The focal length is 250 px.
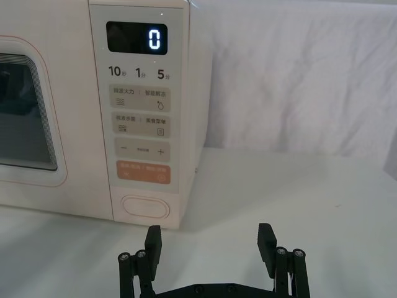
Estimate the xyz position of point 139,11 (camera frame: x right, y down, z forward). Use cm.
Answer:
(-4.7, -11.2, 19.5)

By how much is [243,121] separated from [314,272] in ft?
1.252

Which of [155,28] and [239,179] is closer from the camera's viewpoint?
[155,28]

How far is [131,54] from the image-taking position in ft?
0.691

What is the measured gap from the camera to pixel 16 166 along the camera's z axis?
0.288m

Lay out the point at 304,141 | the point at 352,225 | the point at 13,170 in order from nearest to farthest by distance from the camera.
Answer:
1. the point at 13,170
2. the point at 352,225
3. the point at 304,141

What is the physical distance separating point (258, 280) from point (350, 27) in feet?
1.709

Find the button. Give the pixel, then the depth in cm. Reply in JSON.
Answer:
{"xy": [144, 207], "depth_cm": 28.0}

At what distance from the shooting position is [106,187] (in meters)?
0.275

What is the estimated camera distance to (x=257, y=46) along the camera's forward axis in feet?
1.708

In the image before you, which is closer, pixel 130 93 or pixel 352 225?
pixel 130 93

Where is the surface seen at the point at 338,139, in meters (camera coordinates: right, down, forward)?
(0.337, -0.027, 0.586)

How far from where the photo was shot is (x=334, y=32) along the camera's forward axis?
0.500m

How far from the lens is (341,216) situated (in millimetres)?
351

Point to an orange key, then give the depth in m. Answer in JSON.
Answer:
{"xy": [144, 172], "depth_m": 0.259}

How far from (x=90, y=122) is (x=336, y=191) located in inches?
15.46

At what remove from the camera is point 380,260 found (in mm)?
284

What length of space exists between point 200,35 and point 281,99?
0.338 m

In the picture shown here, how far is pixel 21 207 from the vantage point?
0.323m
